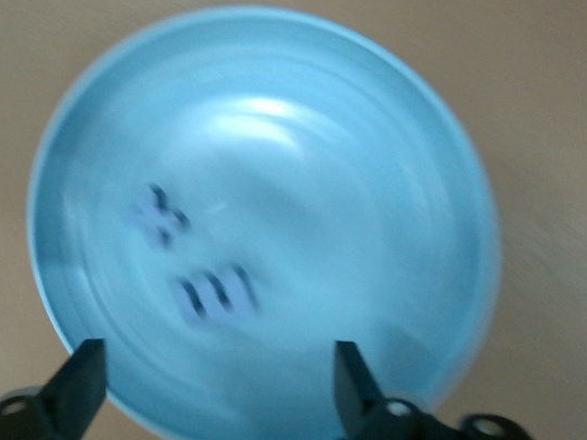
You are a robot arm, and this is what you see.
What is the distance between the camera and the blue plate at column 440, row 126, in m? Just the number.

0.159

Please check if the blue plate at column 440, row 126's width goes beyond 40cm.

No.

